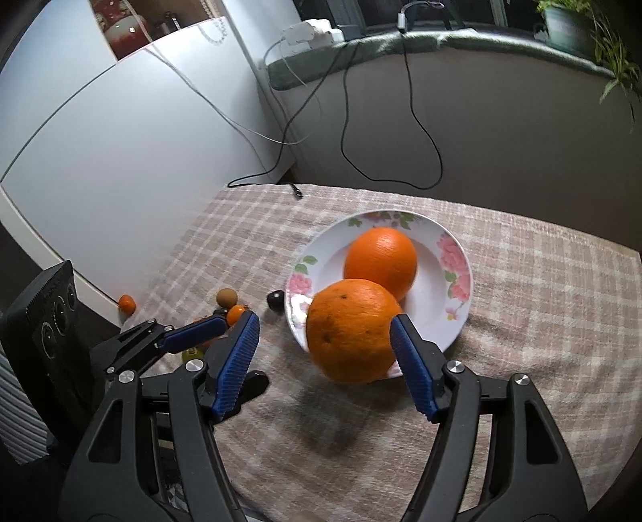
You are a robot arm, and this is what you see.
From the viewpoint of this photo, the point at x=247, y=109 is 21.2 inches away.
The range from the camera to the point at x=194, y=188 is 18.9 inches.
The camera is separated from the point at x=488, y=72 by 11.0 inches.
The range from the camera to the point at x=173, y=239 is 18.2 inches.
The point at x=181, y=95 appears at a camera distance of 15.1 inches.
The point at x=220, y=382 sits 2.6 inches from the camera.
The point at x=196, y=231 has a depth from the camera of 17.5 inches.
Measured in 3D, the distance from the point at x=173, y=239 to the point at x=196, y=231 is 2.8 inches.
